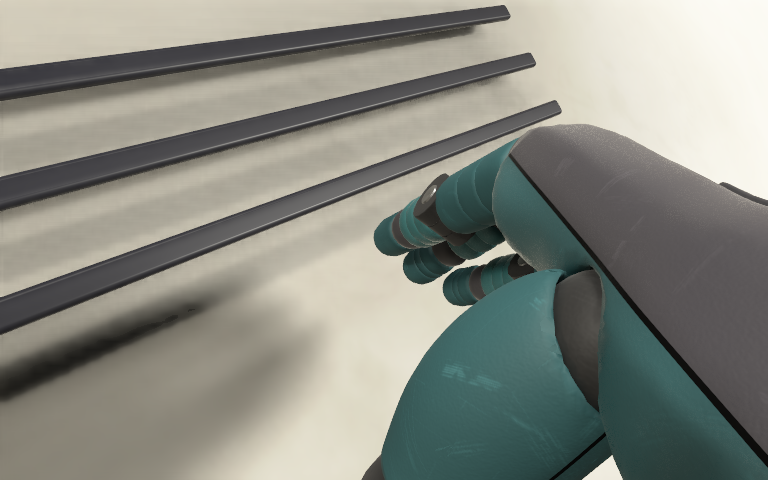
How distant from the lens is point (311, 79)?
0.29m

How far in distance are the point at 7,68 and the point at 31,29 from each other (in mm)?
39

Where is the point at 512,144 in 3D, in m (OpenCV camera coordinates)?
(0.031, -0.023, 0.139)

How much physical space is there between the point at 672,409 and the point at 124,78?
20.8cm

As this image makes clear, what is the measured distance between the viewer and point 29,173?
0.591ft

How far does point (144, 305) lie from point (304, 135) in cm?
10.9

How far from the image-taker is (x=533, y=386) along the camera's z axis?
79 mm

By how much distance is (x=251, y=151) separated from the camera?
0.25 metres

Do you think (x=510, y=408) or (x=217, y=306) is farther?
(x=217, y=306)

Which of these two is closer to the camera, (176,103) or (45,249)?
(45,249)

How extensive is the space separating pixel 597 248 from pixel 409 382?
0.122 ft

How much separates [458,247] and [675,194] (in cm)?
11.3

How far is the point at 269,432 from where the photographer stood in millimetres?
218

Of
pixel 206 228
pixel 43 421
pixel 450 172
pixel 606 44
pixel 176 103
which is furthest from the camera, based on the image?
pixel 606 44

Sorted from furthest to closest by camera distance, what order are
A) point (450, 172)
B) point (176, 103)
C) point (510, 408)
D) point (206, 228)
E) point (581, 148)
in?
point (450, 172) > point (176, 103) > point (206, 228) > point (581, 148) > point (510, 408)

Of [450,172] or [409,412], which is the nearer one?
[409,412]

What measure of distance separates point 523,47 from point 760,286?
0.38 meters

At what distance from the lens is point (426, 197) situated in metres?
0.17

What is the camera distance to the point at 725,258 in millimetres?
65

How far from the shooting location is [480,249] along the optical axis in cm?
19.1

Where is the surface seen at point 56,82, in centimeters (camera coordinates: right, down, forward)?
(-10.9, -5.3, 19.4)

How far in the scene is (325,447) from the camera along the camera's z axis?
0.750 ft

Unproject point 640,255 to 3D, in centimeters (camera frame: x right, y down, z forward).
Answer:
(3.3, 0.2, 7.4)
